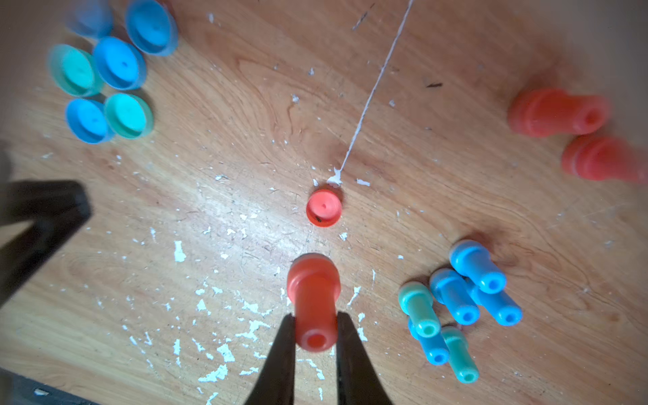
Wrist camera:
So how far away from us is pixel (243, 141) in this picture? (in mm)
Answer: 157 mm
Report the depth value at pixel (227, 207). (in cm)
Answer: 17.3 cm
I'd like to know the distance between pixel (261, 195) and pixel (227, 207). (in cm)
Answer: 2.9 cm
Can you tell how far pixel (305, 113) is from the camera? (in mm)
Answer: 150 mm
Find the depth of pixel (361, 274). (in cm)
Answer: 19.1 cm
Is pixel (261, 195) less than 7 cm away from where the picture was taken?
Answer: No
